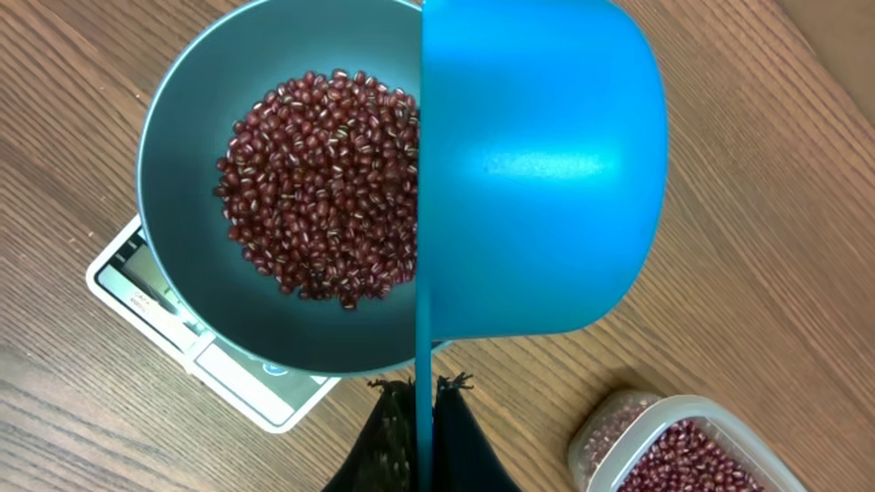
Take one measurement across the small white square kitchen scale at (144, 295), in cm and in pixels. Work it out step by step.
Real span ≈ 15.2 cm
Edges: (104, 249), (309, 411)
Apparent span = √((309 − 104)² + (411 − 249)²) = 261 px
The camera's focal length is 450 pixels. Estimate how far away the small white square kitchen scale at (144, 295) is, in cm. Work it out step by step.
Distance = focal length × real span ÷ apparent span = 450 × 15.2 ÷ 261 = 26.2 cm
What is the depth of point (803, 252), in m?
0.356
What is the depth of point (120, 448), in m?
0.274
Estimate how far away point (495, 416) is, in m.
0.317
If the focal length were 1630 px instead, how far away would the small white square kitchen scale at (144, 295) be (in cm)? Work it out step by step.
Distance = focal length × real span ÷ apparent span = 1630 × 15.2 ÷ 261 = 94.9 cm
